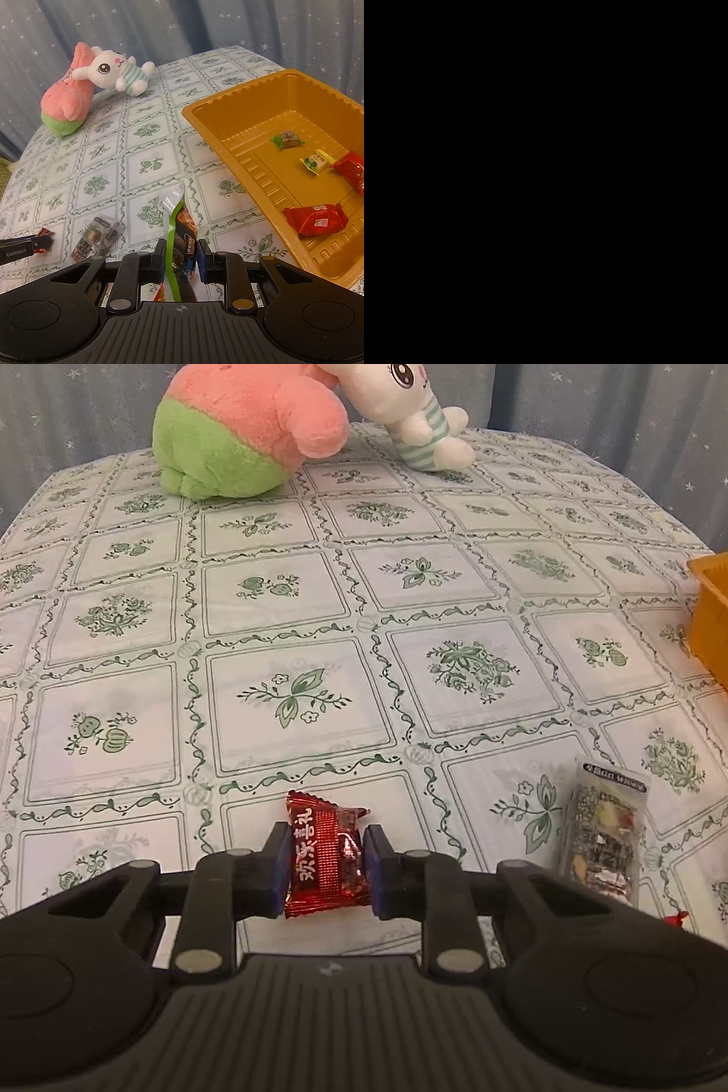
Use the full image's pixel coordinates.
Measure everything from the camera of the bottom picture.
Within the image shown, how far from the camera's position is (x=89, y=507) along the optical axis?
33.4 centimetres

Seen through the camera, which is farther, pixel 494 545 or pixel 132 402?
pixel 132 402

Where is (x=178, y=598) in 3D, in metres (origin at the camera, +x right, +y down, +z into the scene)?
(-0.115, -0.081, 0.255)

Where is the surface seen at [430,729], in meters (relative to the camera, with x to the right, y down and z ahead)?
(0.032, 0.001, 0.216)

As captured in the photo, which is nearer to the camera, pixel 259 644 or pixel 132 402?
pixel 259 644

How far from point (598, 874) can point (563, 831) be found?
3.5 cm

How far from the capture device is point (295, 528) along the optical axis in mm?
311

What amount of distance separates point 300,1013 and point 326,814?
0.365 feet

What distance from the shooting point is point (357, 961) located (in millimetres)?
61

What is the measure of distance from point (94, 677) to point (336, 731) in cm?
13.9

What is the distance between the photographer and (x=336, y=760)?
0.201m

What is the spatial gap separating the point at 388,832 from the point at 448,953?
12.0 cm

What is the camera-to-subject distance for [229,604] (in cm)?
25.4

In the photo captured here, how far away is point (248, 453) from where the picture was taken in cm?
28.1

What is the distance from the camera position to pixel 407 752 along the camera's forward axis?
207 mm

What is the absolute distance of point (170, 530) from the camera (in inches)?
12.00

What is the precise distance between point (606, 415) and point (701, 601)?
2.064 feet

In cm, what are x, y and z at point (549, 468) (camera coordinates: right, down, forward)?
(24.2, -32.7, 46.6)

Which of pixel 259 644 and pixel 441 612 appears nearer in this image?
pixel 259 644

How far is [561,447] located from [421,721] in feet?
2.022

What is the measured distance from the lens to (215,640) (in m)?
0.237

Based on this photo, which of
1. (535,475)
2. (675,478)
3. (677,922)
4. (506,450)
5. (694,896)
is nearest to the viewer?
(677,922)

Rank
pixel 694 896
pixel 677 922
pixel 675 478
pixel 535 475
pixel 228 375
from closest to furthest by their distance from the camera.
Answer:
pixel 677 922 → pixel 694 896 → pixel 228 375 → pixel 535 475 → pixel 675 478
